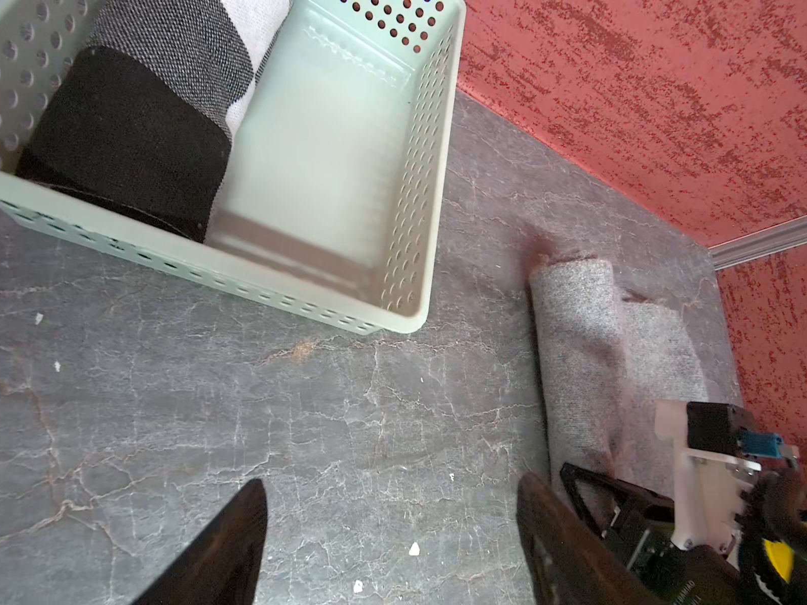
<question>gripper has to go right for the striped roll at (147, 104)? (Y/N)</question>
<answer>N</answer>
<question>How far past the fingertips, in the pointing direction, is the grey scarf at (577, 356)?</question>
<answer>8.6 in</answer>
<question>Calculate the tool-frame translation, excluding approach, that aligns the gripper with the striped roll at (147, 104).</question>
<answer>Left: 5.5 in, then up: 3.7 in</answer>
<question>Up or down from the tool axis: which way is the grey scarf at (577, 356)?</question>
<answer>Down</answer>
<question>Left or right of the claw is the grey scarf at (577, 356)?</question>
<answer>Right</answer>
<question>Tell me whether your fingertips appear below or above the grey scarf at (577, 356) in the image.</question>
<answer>Below</answer>
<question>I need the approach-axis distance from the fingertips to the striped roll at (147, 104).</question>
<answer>6.2 in</answer>
